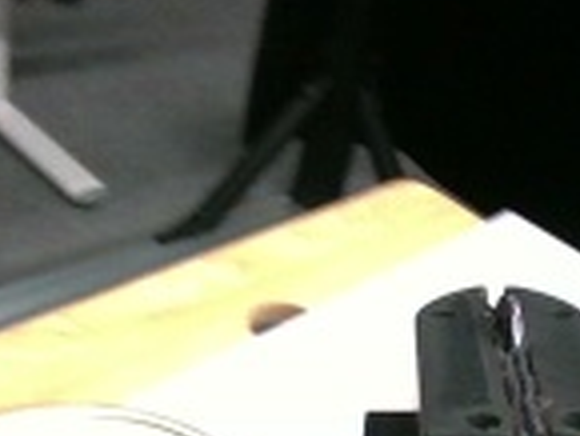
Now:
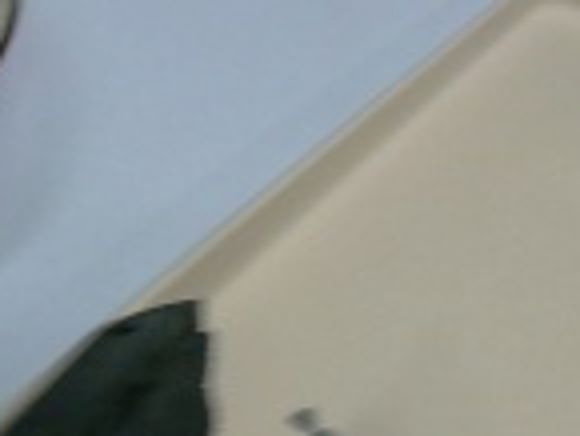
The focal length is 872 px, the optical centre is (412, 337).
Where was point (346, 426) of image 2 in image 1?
out of view
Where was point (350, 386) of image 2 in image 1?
out of view
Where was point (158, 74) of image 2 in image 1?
out of view
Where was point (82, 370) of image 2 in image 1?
on the gripper
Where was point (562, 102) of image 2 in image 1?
out of view
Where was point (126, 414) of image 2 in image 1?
on the gripper
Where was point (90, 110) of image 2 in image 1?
out of view
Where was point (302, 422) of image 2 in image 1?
out of view
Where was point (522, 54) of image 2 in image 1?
out of view
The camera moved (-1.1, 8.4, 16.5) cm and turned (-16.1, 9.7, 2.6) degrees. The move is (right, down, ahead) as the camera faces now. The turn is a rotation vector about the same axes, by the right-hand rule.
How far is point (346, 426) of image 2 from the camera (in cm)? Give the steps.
Same point in image 1: out of view, so can't triangulate
Estimated depth ≈ 19.1 cm
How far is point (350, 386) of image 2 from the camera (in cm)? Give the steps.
Same point in image 1: out of view, so can't triangulate
Estimated depth ≈ 19.8 cm
